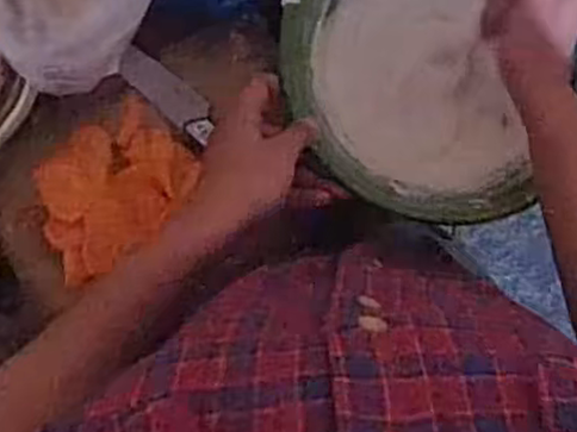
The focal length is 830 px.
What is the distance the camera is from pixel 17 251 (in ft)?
2.14

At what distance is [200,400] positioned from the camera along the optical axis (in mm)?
311

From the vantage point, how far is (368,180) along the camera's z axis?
1.945 feet

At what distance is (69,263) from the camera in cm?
64.9

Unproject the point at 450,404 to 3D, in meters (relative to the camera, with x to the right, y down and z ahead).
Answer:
(0.058, 0.067, 0.299)

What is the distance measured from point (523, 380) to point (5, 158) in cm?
45.3

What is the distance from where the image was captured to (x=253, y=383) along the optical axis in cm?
32.1

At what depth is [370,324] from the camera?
346 mm

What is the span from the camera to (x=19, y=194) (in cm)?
64.1

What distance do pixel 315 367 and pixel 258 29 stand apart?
36.1cm

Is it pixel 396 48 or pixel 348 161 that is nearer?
pixel 348 161

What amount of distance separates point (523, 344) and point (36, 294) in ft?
1.41

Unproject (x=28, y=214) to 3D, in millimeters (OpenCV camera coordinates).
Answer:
(-185, -3, 643)

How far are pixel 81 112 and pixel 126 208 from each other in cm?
8.0

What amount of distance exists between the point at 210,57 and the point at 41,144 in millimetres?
136

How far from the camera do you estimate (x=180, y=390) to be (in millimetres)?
315

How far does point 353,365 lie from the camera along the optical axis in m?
0.32

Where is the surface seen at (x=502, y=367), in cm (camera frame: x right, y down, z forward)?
(8.1, 5.7, 31.3)

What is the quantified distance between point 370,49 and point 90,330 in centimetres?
32.0
